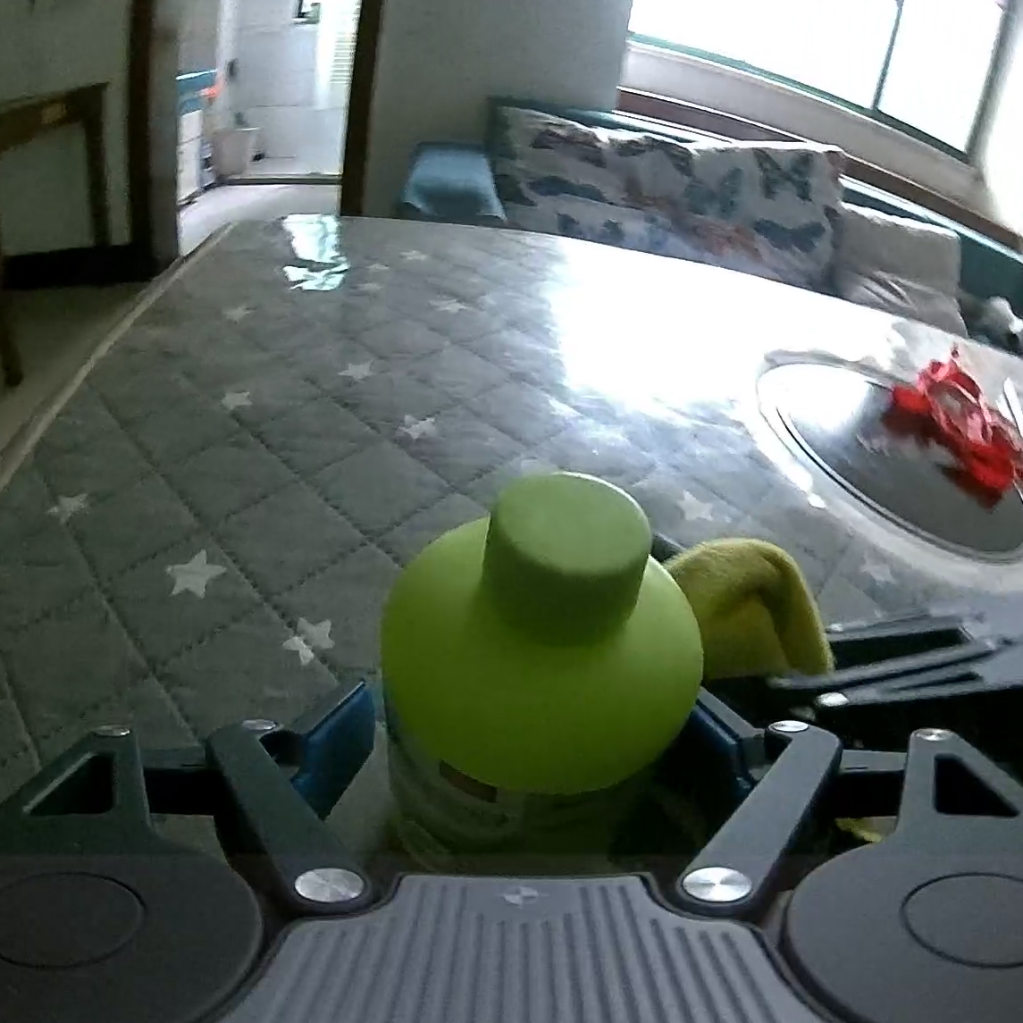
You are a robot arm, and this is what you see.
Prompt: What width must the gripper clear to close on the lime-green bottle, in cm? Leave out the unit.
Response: 5.5

